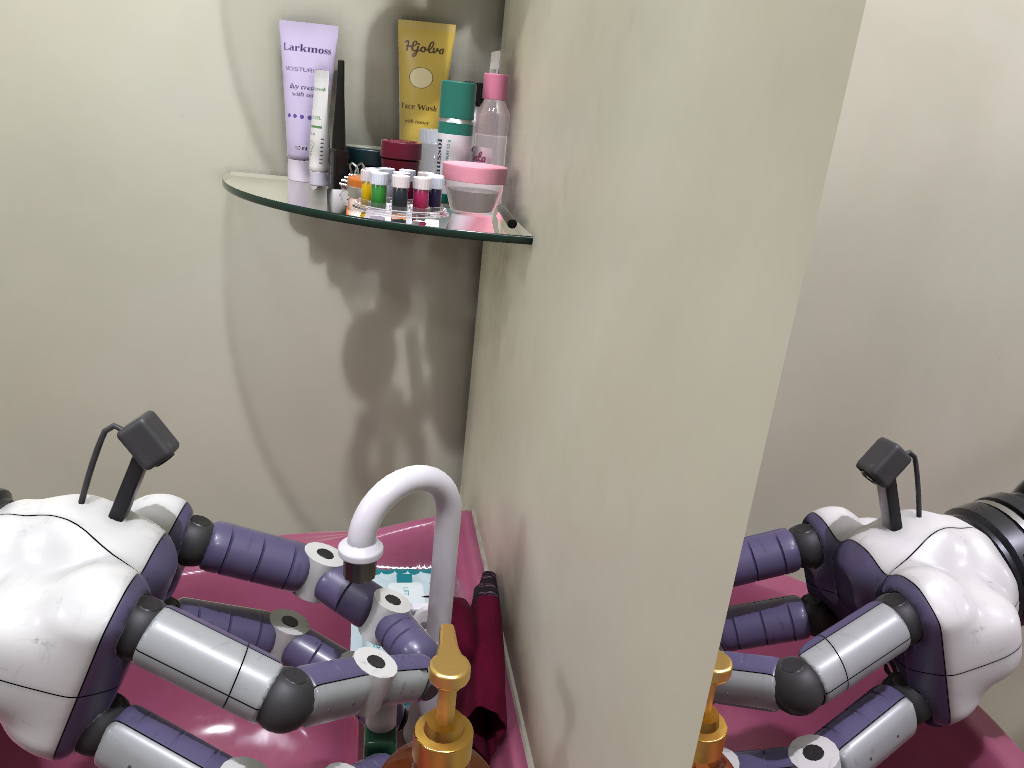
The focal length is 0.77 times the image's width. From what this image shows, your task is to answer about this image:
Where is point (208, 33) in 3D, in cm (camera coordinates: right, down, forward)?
(-27.0, -31.2, 70.4)

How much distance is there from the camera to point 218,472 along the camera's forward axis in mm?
845

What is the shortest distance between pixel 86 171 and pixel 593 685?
0.650 meters

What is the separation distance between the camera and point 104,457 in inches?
32.27

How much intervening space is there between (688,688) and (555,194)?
31.9 centimetres

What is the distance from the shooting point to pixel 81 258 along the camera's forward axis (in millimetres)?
751

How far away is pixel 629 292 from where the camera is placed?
0.345 meters

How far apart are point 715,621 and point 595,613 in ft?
0.429

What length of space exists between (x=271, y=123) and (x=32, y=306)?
29.0 centimetres

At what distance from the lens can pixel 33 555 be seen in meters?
0.397

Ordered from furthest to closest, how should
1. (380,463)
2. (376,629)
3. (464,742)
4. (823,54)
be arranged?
1. (380,463)
2. (376,629)
3. (464,742)
4. (823,54)

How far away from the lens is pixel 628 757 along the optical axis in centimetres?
32.0

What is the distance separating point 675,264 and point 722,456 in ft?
0.267

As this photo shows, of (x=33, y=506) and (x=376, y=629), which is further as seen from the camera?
(x=376, y=629)

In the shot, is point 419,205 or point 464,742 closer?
point 464,742

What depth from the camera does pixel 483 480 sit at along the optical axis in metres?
0.731

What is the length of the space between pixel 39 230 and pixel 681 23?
66.7 centimetres

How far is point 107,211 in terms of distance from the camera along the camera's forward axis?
0.740 m

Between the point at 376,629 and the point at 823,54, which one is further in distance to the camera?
the point at 376,629

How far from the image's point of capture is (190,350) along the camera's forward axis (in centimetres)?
79.6

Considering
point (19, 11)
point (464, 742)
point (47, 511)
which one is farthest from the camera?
point (19, 11)

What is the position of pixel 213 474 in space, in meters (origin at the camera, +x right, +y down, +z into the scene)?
(-0.319, 0.097, 0.845)

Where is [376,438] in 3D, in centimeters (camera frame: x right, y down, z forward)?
(-14.7, 5.9, 86.0)
